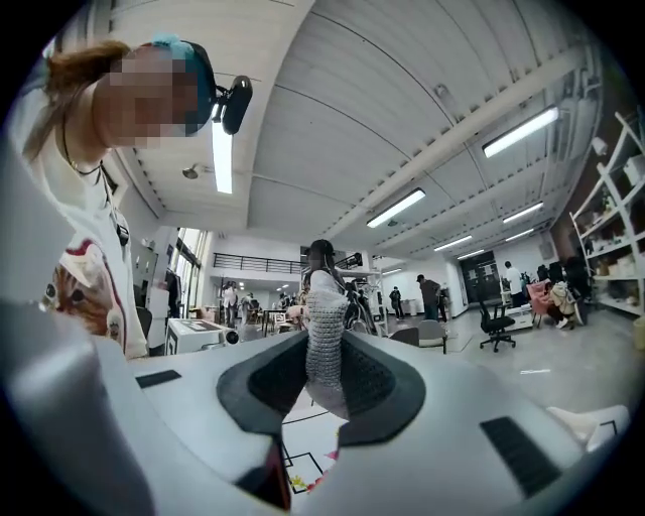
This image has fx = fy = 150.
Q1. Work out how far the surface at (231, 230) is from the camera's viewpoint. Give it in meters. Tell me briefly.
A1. The surface at (231, 230) appears at a camera distance of 2.98 meters.

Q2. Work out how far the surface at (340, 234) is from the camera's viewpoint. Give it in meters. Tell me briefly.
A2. The surface at (340, 234) appears at a camera distance of 4.07 meters.

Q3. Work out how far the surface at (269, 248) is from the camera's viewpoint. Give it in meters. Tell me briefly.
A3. The surface at (269, 248) appears at a camera distance of 4.33 meters.

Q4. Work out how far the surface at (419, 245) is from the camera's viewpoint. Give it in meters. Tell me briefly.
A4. The surface at (419, 245) appears at a camera distance of 4.25 meters.

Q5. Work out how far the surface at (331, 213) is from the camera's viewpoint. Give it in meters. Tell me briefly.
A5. The surface at (331, 213) appears at a camera distance of 3.14 meters.

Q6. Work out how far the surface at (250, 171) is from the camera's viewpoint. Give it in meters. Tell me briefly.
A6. The surface at (250, 171) appears at a camera distance of 1.70 meters.

